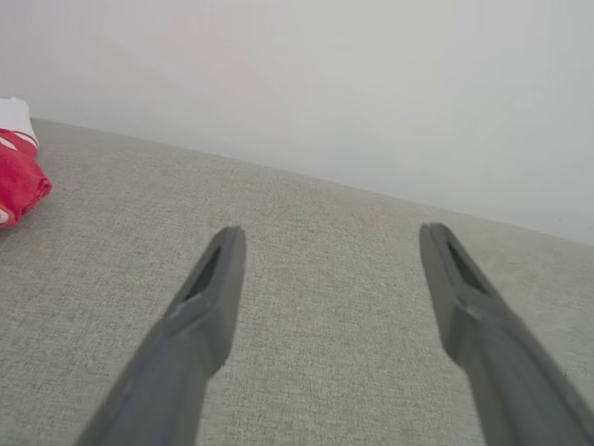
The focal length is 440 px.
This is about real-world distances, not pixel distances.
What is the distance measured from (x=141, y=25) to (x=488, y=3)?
1.338ft

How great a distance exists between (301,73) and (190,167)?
20.6 centimetres

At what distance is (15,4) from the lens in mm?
471

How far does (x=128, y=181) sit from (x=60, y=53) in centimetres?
24.7

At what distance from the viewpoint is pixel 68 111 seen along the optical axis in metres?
0.55

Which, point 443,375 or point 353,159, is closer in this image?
point 443,375

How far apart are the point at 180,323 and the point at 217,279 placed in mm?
11

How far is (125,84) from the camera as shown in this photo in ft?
1.74

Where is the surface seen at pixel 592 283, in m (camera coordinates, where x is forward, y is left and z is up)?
(0.370, -0.261, -0.055)

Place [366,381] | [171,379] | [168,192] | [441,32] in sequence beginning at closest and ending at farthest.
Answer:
[171,379] < [366,381] < [168,192] < [441,32]

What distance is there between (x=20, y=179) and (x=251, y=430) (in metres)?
0.21

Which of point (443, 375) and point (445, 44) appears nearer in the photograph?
point (443, 375)

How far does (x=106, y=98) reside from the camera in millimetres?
540

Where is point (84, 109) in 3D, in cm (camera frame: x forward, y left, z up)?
(54.7, 26.2, 14.0)

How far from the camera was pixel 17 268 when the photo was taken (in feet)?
0.91

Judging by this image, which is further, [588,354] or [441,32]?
[441,32]

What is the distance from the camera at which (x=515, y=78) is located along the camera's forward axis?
1.763 feet

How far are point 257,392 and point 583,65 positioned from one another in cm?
57.7

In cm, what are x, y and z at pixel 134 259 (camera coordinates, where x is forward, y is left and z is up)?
(29.8, 10.5, -2.3)

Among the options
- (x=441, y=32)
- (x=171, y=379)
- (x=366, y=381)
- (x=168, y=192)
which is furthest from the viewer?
(x=441, y=32)

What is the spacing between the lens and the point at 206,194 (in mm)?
375

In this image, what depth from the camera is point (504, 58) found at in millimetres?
520

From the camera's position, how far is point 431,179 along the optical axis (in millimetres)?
628
